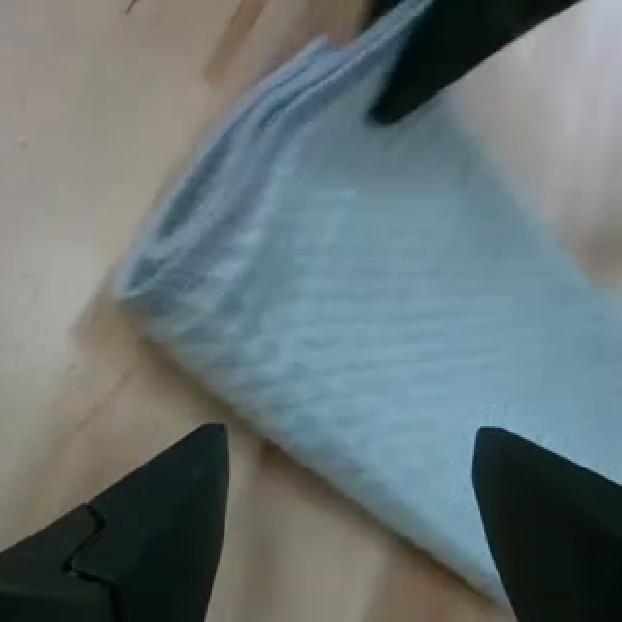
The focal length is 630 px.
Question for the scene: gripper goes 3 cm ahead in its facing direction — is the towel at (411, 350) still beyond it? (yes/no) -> Yes
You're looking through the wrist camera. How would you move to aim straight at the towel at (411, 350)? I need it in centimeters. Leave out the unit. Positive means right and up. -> (+1.7, +0.5)
